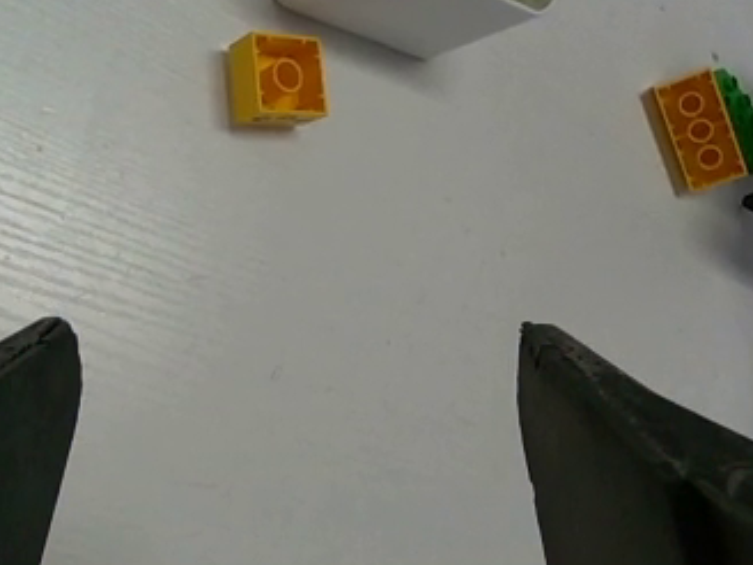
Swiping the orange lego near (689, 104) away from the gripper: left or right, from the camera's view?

Right.

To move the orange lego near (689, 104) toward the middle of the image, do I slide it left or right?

Left.

